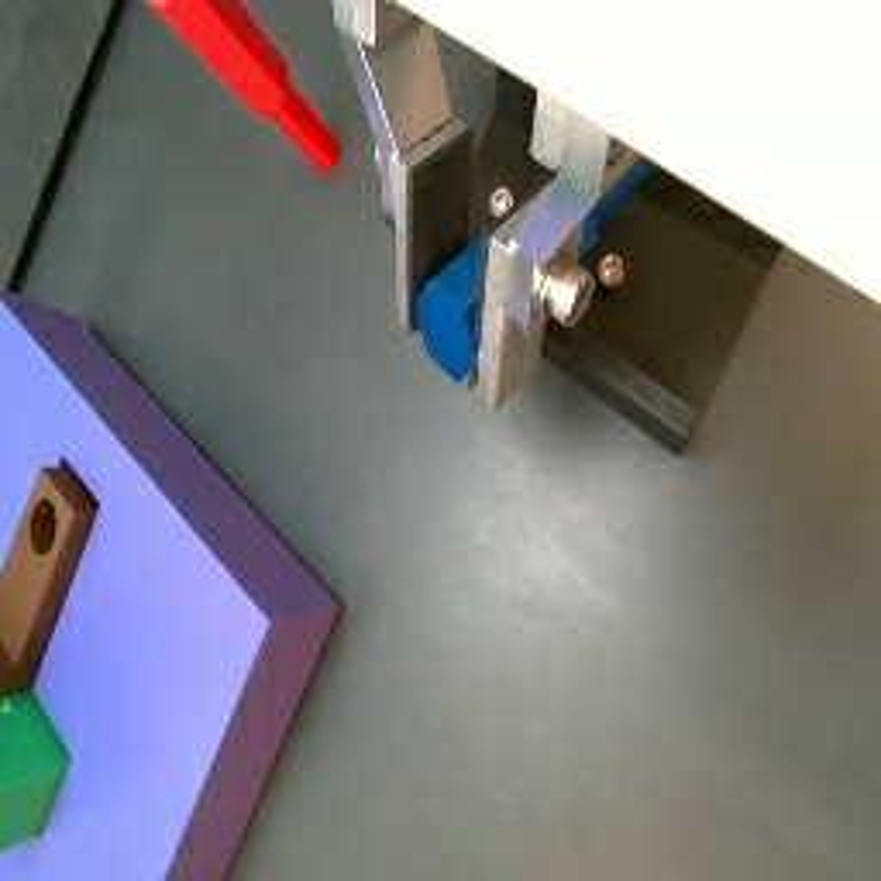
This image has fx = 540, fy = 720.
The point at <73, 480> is 0.054 m above the tabletop.
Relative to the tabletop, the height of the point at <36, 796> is 0.063 m.
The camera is 0.219 m above the tabletop.
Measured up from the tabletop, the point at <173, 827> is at 0.054 m.
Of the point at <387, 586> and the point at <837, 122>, the point at <837, 122> is higher.
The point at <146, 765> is 0.054 m above the tabletop.
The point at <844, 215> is 0.150 m above the tabletop.
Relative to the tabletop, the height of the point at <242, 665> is 0.053 m.
